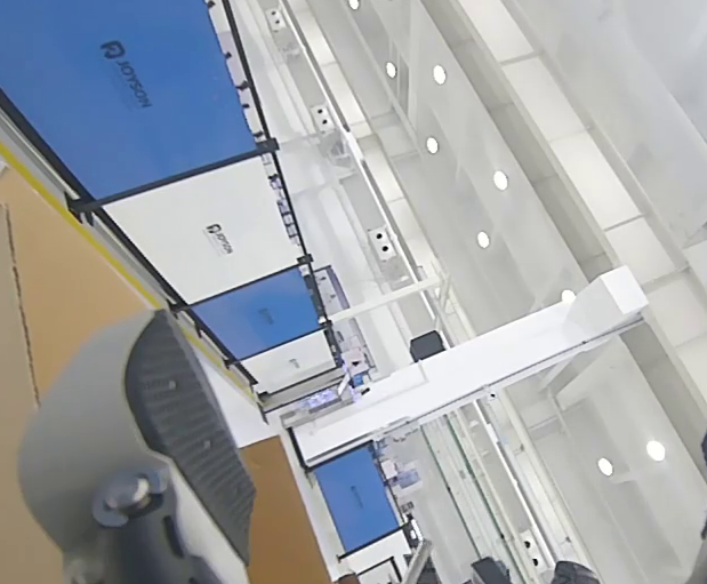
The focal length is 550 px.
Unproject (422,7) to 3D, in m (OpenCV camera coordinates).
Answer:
(0.981, -4.117, 8.027)

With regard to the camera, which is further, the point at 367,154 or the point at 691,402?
the point at 367,154

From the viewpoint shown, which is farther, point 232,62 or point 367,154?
point 367,154

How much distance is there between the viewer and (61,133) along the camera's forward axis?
2.94 metres

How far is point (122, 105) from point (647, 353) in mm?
5753

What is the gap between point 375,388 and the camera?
259.77 inches

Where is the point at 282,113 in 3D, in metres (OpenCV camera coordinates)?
(-1.000, -2.583, 8.368)

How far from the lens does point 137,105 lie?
9.598ft

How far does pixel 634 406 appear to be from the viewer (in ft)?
21.20

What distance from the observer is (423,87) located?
337.17 inches

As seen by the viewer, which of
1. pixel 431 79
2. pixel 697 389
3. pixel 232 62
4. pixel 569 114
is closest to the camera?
pixel 232 62

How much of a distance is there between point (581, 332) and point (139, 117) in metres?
5.08

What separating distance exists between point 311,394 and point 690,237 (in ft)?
14.99

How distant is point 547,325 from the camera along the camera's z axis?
631.8 centimetres

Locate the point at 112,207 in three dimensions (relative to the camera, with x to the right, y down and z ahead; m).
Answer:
(-1.371, -0.482, 3.439)

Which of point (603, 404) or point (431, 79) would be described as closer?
point (603, 404)

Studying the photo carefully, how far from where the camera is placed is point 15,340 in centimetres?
24.2

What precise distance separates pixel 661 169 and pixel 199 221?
183.88 inches

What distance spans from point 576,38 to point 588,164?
1.41m

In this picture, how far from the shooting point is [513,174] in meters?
7.28

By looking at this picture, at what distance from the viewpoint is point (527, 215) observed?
23.939 feet

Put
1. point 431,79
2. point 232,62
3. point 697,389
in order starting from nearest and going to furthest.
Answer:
point 232,62, point 697,389, point 431,79

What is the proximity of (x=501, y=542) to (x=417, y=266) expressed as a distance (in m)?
4.38
